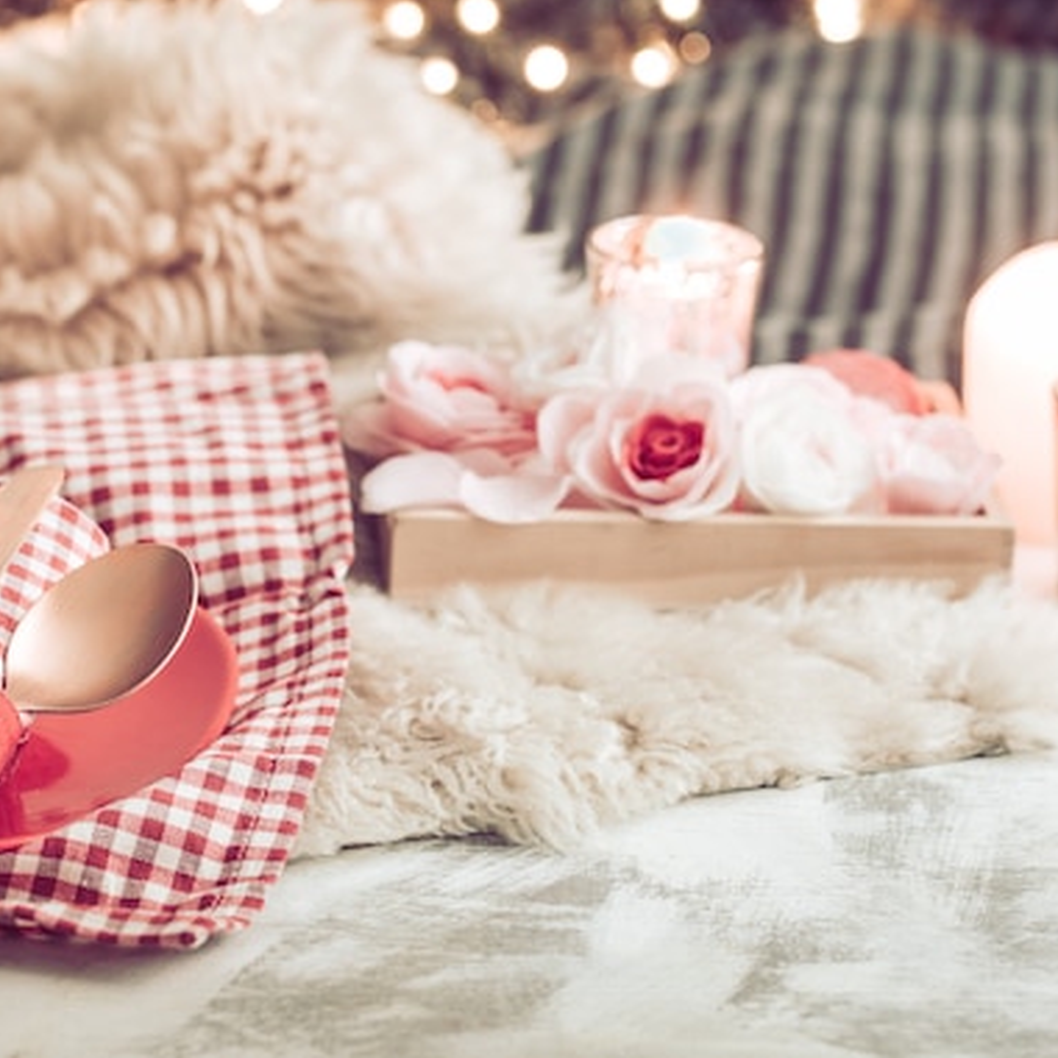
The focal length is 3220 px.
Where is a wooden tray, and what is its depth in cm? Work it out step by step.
Pixel: (694, 549)
Endpoints: (382, 555), (1012, 538)
Size in the image = √((1012 - 382)² + (555 - 538)²) = 630 px
True size ≈ 26.3 cm
Distance from the camera = focal length × true size / size in the image = 3220 × 26.3 / 630 = 134.4 cm
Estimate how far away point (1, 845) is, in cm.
110.6
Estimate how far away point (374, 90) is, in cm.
158.7
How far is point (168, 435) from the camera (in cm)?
138.8
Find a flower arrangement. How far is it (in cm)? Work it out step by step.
Pixel: (661, 441)
Endpoints: (343, 430), (995, 458)
Size in the image = √((995 - 343)² + (458 - 430)²) = 653 px
True size ≈ 27.5 cm
Distance from the camera = focal length × true size / size in the image = 3220 × 27.5 / 653 = 135.6 cm
